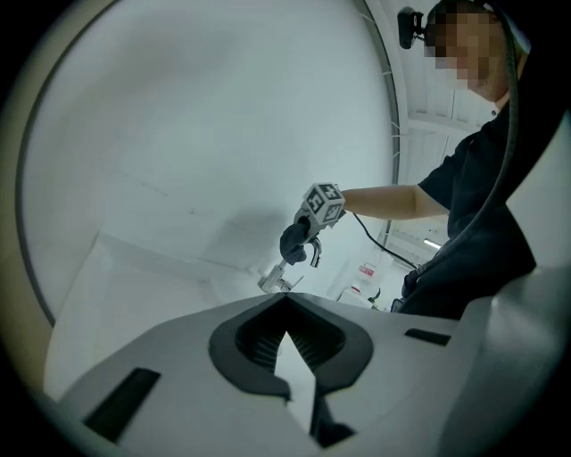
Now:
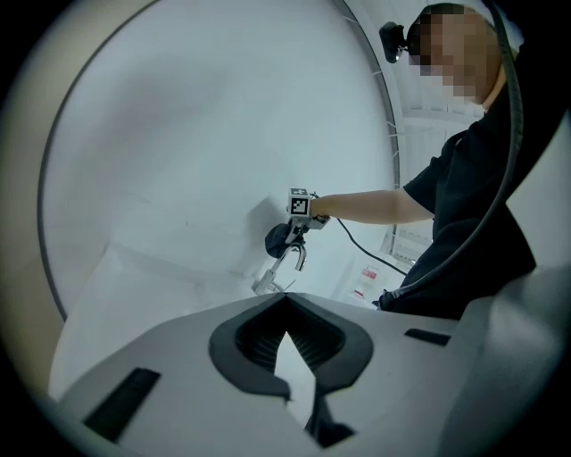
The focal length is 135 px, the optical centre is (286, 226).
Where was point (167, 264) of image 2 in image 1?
[168, 260]
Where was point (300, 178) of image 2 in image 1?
[312, 171]
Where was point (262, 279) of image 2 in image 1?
[270, 275]
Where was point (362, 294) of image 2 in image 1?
[359, 291]
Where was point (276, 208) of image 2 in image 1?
[287, 200]
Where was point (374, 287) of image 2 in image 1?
[371, 284]
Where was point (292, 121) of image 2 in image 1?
[309, 111]
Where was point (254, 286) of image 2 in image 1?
[261, 283]
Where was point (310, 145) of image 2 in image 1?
[324, 137]
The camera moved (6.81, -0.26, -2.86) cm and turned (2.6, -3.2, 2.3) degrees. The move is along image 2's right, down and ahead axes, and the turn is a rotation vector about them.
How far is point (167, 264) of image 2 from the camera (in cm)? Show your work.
Same point in image 1: (168, 260)
Lens distortion: too large to triangulate
Depth ≈ 30.8 cm
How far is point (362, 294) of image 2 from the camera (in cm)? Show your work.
Same point in image 1: (359, 291)
Lens distortion: too large to triangulate
Depth ≈ 106.0 cm
